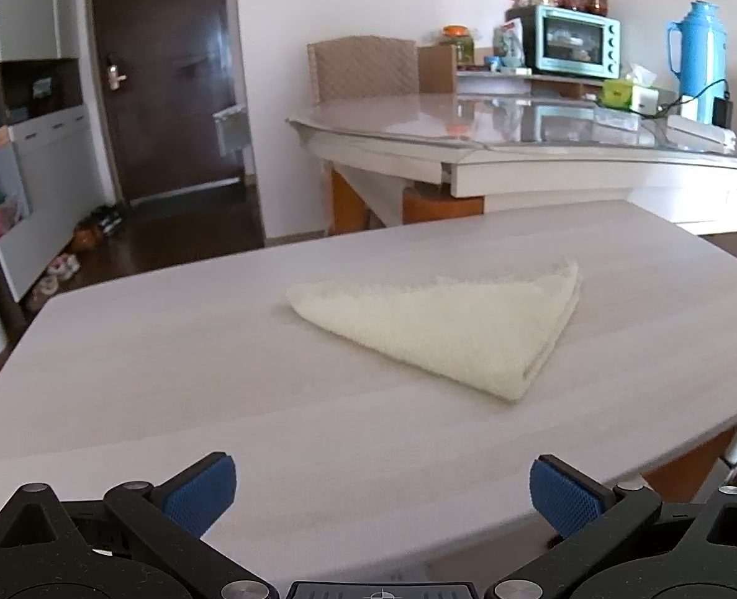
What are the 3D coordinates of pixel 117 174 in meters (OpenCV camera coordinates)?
(-1.918, -0.995, 3.104)

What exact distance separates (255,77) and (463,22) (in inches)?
36.88

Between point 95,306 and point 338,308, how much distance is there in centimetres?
26.5

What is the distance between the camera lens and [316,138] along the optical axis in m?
0.694

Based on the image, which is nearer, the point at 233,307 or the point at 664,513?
the point at 664,513

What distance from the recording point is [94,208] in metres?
2.836

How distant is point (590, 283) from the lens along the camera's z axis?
39.3 centimetres

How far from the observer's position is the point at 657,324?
32.9cm

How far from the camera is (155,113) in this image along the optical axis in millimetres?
3024

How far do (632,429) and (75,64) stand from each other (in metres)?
3.694

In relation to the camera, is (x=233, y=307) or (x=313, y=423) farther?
(x=233, y=307)

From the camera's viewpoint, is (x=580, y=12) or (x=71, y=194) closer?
(x=580, y=12)

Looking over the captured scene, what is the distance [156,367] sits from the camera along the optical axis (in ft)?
1.063

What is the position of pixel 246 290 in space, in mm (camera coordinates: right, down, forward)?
(-113, -10, 424)

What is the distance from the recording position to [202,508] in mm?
107

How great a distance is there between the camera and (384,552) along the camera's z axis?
186 mm

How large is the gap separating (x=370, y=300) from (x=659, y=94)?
1111mm

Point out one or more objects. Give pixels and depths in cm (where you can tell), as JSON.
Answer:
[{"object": "glass-topped dining table", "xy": [567, 141]}, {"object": "blue thermos", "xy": [697, 60], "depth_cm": 81.4}, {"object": "teal oven", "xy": [573, 41], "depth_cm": 164.7}, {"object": "pale wooden table", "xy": [194, 383], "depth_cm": 30.5}, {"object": "cream towel", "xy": [443, 333], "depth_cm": 32.9}]
